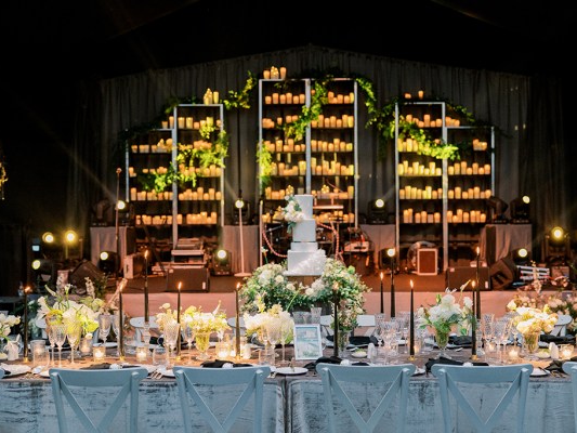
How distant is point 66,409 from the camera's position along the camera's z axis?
426 centimetres

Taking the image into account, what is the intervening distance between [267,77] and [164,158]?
1.97 m

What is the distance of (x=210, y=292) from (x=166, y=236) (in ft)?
10.7

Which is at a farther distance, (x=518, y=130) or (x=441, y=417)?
(x=518, y=130)

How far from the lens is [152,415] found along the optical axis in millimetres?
4152

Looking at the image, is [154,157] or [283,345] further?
[154,157]

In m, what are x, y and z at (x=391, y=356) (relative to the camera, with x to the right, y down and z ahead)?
(0.52, 0.71, 4.67)

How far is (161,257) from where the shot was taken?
1332cm

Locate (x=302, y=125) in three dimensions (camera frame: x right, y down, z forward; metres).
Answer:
(0.20, -1.30, 13.19)

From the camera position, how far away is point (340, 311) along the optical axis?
16.5ft

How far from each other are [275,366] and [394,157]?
31.5 feet

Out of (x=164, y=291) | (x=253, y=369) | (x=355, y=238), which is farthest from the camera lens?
(x=355, y=238)

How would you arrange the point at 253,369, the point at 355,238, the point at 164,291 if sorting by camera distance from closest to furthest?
the point at 253,369 → the point at 164,291 → the point at 355,238

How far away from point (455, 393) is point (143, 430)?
4.61 feet

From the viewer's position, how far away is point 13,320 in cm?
481

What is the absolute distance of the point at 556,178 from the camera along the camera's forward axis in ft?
41.3

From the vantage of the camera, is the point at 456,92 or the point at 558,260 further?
the point at 456,92

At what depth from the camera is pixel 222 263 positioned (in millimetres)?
12481

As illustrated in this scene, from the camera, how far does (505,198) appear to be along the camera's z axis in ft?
45.1

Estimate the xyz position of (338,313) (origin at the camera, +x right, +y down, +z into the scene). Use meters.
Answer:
(0.26, 0.51, 4.90)

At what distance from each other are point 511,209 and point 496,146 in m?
1.28

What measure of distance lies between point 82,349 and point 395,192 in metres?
9.18

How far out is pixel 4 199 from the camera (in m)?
12.7
